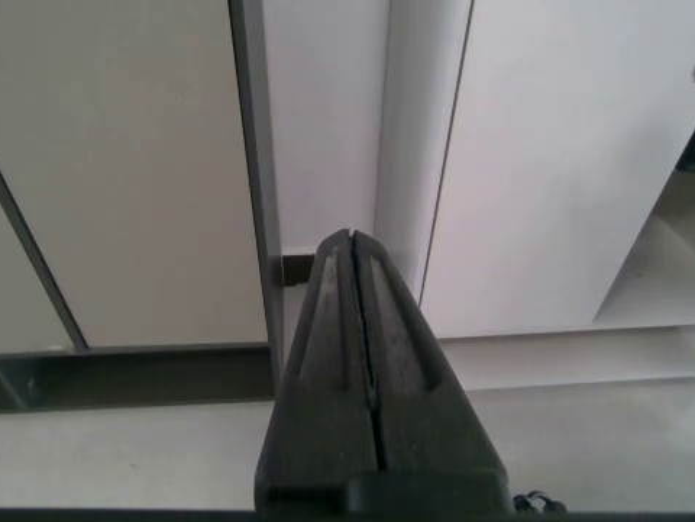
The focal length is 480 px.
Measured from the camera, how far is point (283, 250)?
61.7cm

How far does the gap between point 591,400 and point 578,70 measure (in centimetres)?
38.5

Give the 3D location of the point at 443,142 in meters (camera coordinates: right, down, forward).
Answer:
(0.065, -0.080, 0.328)

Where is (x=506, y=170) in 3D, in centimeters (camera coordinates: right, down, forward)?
(11.3, -6.5, 34.8)

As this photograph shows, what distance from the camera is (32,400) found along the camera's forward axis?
47.2 cm

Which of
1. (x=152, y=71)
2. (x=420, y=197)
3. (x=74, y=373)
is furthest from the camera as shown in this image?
(x=74, y=373)

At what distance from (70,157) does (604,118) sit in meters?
0.36

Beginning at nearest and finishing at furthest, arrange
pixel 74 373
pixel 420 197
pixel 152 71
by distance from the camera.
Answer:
pixel 152 71 → pixel 420 197 → pixel 74 373

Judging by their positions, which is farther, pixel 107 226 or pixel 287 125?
pixel 287 125

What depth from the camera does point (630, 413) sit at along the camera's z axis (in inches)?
20.94

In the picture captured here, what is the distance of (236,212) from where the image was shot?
13.44 inches

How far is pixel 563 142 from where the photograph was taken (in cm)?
33.9

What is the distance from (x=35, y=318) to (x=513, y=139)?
0.41 meters

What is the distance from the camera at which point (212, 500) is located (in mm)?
449

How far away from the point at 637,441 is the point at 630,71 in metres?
0.39

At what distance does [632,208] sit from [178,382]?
45.2 cm

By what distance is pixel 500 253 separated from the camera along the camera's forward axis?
401 millimetres

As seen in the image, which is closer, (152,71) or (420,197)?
(152,71)

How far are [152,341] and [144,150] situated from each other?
0.19 m

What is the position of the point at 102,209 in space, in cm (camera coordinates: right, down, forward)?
(-17.6, -3.7, 32.6)

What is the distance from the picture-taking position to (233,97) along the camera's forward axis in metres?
0.29

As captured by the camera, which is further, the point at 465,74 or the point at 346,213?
the point at 346,213

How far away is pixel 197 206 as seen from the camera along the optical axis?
33.4 cm
